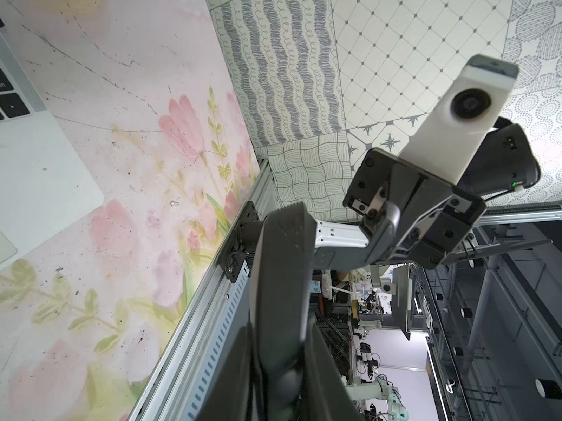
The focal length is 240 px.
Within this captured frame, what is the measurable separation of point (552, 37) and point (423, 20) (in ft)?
0.815

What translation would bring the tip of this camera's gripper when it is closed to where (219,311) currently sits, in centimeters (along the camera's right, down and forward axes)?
(-11.7, 13.3, 35.8)

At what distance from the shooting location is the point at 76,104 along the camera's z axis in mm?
246

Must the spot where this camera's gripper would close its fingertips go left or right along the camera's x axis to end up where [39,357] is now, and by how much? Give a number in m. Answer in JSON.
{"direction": "left", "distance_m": 0.209}

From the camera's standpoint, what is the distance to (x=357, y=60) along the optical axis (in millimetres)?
579

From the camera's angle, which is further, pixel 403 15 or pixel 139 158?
pixel 403 15

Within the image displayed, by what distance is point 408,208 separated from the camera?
171 mm

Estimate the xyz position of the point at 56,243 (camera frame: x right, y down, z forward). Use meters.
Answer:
(-0.214, 0.029, 0.221)

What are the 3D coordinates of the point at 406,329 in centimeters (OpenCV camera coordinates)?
(33.9, 30.3, 65.7)

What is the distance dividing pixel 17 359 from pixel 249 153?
0.549 meters

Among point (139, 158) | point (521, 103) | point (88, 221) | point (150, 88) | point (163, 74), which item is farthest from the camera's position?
point (521, 103)

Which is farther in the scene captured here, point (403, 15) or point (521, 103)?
point (521, 103)

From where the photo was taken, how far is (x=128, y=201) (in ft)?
0.970

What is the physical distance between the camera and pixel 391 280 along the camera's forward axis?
900mm

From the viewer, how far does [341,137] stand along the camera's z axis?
696 mm

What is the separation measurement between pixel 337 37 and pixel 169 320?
0.652 metres

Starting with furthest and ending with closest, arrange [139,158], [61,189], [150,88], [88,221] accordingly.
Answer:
[150,88] > [139,158] > [88,221] > [61,189]

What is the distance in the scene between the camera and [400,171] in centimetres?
19.3

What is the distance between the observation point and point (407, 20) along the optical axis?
51.8cm

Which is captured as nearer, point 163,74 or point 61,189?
point 61,189

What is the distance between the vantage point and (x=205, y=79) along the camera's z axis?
48.3cm

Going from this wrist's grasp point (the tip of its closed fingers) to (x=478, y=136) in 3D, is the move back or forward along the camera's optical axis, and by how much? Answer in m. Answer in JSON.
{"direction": "forward", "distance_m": 0.073}

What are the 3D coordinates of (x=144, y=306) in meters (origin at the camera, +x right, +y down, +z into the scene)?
(-0.178, 0.116, 0.307)

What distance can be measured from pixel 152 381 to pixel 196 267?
156mm

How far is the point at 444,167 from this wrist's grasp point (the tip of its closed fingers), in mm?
183

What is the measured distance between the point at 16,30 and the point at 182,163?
218 millimetres

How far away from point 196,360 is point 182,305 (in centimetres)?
9.3
